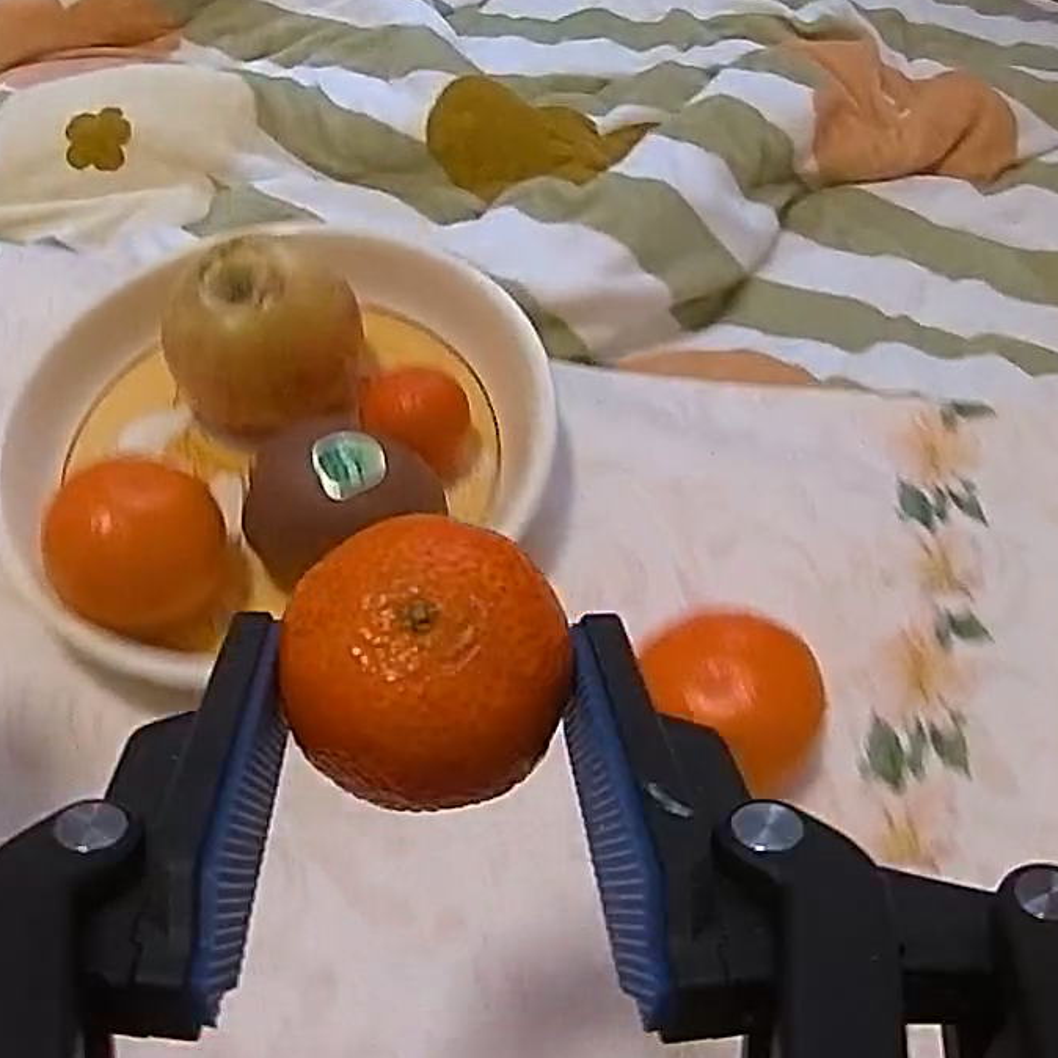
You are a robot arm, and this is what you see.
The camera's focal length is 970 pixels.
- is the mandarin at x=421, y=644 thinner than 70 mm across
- Yes.
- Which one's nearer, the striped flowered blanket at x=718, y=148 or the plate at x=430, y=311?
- The plate.
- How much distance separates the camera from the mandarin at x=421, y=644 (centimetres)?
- Approx. 10 cm.
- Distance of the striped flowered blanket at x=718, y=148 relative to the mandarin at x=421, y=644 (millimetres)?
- Approx. 660 mm.
